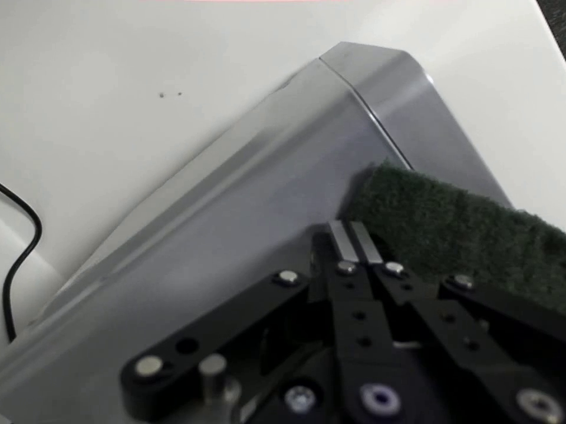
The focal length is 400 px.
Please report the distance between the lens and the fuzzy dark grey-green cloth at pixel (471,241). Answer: Approx. 16.3 cm
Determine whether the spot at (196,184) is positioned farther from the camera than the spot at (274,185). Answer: Yes
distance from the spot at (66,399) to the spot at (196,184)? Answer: Approx. 13.9 cm
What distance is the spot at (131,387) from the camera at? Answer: Approx. 7.9 cm
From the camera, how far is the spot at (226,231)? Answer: Approx. 17.5 cm
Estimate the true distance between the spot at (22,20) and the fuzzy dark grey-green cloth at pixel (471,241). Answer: Approx. 42.7 cm
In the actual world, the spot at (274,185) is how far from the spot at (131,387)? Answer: Approx. 10.3 cm
